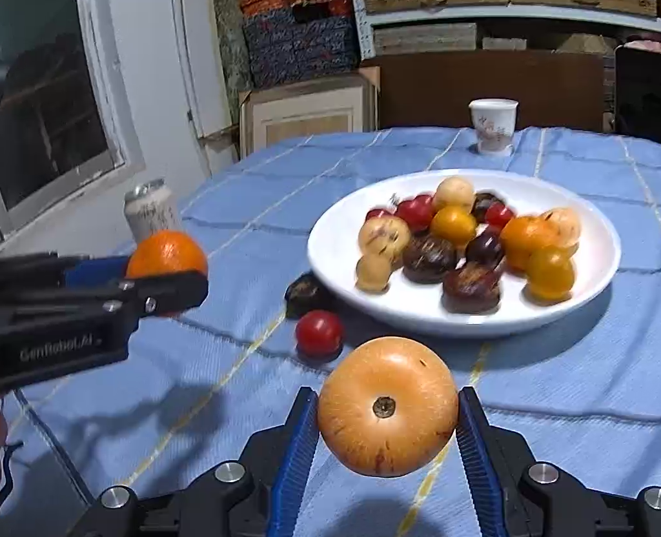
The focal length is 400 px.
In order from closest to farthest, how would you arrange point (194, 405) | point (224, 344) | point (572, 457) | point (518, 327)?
point (572, 457), point (518, 327), point (194, 405), point (224, 344)

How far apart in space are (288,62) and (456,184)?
1565 millimetres

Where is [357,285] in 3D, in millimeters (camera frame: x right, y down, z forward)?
(21, 13, 298)

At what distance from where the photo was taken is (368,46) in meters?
1.38

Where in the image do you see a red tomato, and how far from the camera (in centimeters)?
(319, 332), 25.3 centimeters

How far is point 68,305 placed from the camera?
111 mm

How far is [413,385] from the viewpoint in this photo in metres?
0.11

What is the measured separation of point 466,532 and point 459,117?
1.39 meters

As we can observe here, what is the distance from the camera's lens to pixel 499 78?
46.37 inches

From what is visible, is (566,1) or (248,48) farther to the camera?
(248,48)

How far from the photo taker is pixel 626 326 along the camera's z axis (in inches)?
8.48

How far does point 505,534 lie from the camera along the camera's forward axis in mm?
54

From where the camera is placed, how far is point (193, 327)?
325 millimetres

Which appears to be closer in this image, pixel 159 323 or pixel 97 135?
pixel 159 323

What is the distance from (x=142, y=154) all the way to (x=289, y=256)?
50.69 inches

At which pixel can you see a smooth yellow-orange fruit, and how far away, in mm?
(387, 406), 107 mm

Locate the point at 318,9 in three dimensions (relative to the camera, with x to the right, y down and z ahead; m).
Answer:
(-0.098, -1.190, 1.549)

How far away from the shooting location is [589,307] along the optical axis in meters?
0.24

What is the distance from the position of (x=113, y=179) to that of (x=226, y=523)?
153.1 cm
